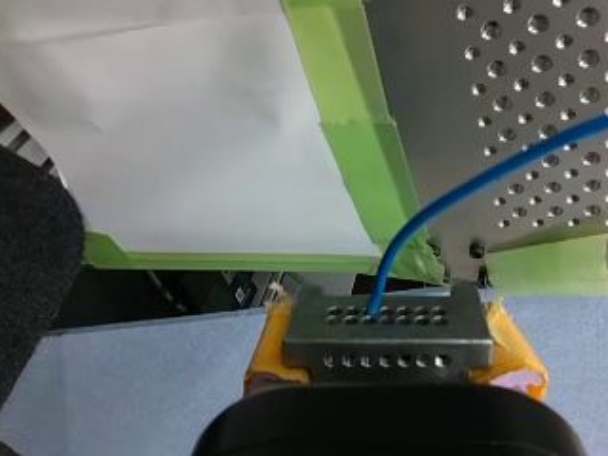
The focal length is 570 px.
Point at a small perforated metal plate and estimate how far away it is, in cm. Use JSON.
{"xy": [390, 337], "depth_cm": 11.0}
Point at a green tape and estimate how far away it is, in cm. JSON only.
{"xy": [352, 124], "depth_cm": 31.7}
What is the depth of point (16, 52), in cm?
36.3
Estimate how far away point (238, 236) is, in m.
0.441
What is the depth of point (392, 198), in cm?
35.9
